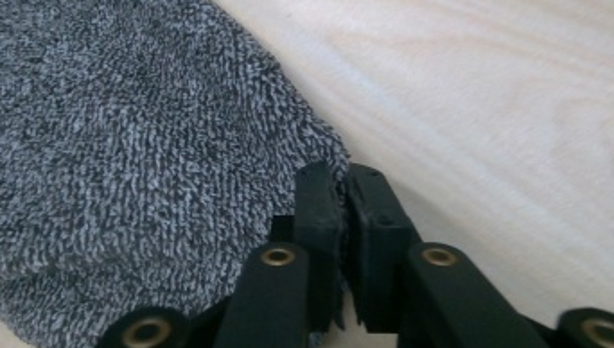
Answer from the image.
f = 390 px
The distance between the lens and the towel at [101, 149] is 11.2 cm.
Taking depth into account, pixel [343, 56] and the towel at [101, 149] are 8.1 cm apart.
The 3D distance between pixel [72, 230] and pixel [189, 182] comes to 3.2 cm.
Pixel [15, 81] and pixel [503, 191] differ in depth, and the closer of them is pixel [503, 191].
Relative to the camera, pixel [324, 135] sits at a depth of 9.7 cm.
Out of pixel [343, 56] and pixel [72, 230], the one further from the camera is pixel [343, 56].
